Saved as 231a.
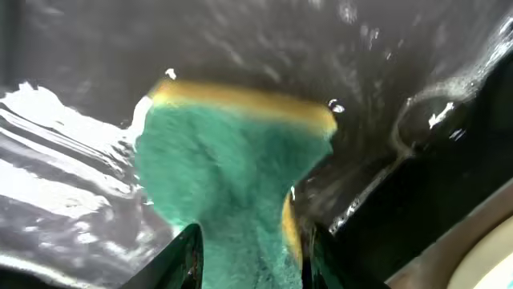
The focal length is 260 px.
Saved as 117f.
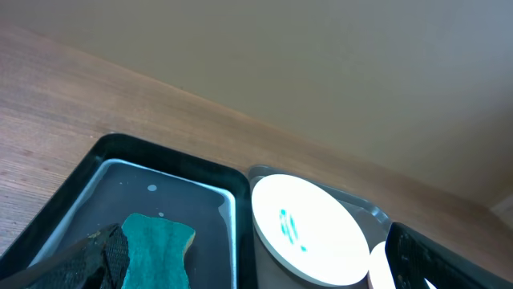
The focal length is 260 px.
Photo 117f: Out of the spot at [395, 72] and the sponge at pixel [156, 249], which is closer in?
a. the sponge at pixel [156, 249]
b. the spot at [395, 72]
a
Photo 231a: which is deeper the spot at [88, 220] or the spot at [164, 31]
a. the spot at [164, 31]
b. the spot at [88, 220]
b
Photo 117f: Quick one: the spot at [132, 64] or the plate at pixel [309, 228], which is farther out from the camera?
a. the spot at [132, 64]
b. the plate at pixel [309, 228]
a
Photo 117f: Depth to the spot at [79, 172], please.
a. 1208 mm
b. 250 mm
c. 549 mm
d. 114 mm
b
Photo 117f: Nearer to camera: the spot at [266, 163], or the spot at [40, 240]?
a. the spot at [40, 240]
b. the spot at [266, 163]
a
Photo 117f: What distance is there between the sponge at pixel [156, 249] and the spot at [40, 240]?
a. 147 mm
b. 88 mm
b
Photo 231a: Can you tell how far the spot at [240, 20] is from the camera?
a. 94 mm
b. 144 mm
a
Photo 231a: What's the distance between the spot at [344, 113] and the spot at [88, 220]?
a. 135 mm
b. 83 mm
a
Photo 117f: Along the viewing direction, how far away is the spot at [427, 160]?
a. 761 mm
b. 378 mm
a
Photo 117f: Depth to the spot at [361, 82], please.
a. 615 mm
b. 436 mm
a
